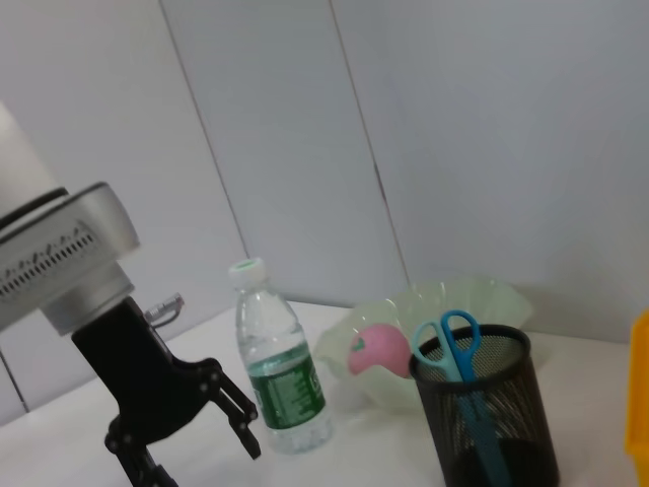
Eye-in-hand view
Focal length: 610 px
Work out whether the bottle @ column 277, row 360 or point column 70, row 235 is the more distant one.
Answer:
The bottle @ column 277, row 360
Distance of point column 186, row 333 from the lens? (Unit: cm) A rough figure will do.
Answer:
100cm
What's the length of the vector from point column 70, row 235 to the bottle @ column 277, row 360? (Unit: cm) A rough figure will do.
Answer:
21cm
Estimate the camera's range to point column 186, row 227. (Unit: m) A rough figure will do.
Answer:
1.01m
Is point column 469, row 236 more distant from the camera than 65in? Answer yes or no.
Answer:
No
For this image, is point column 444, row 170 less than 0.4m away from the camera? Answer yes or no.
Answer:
No
